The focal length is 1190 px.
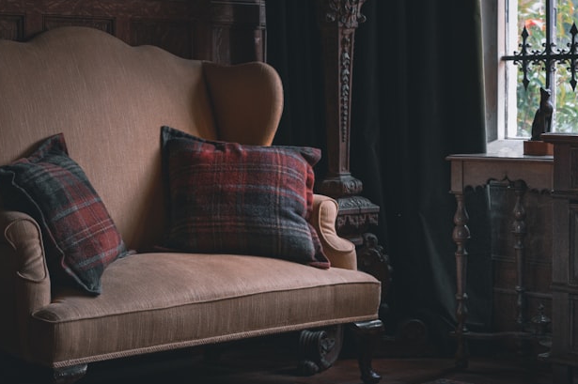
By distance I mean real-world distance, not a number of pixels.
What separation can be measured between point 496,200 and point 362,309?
0.98m

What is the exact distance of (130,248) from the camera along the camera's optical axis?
152 inches

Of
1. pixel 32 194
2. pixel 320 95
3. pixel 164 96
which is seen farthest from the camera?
pixel 320 95

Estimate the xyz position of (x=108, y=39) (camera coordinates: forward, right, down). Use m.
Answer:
(3.99, -0.61, -0.51)

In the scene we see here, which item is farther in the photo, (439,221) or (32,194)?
(439,221)

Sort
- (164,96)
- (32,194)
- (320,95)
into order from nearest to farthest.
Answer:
(32,194), (164,96), (320,95)

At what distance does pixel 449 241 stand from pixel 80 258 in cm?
176

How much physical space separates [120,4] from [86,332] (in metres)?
1.43

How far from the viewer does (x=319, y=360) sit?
4.09 m

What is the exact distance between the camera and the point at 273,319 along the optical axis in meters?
3.55

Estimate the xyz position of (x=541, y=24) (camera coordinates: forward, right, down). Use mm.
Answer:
(4478, 950, -629)

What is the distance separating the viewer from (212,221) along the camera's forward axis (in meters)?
3.72

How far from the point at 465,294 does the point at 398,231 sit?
0.47 metres

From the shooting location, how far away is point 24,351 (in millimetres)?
3209

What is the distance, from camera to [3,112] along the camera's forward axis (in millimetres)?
3615

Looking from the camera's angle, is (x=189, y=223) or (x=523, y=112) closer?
(x=189, y=223)

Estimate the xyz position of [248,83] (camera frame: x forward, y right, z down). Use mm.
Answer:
(4118, -140, -377)

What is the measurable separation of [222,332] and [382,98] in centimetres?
158

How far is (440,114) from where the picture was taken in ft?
15.0

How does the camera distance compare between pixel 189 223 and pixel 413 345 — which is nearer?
pixel 189 223

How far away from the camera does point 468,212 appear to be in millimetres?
4591

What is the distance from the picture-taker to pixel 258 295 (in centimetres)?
350

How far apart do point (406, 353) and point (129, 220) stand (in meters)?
1.23
